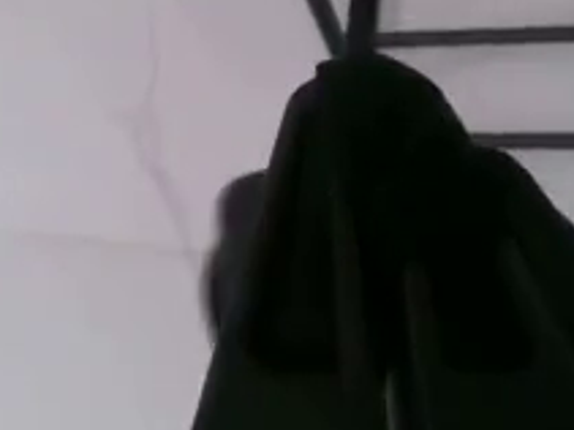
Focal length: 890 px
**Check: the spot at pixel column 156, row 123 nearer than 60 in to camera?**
Yes

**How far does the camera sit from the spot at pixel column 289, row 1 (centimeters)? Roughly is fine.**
119 cm

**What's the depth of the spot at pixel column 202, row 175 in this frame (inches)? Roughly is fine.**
44 in

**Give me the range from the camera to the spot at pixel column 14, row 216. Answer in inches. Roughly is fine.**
46 in

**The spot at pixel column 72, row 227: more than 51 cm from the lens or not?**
Yes

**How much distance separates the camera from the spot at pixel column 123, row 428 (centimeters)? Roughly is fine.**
103 cm

